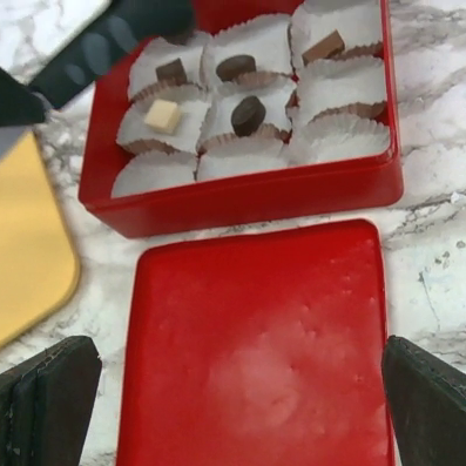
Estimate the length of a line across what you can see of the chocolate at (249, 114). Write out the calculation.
Actual span ≈ 3.3 cm
Endpoints: (234, 130), (261, 102)
Apparent span = √((261 - 234)² + (130 - 102)²) = 39 px
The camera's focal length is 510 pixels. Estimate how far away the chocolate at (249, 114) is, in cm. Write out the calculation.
Depth = focal length · actual span / apparent span = 510 · 3.3 / 39 = 43.2 cm
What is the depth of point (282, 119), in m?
0.427
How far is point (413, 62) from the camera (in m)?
0.414
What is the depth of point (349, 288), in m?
0.369
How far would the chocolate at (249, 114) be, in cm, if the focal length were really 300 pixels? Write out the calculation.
Depth = focal length · actual span / apparent span = 300 · 3.3 / 39 = 25.4 cm
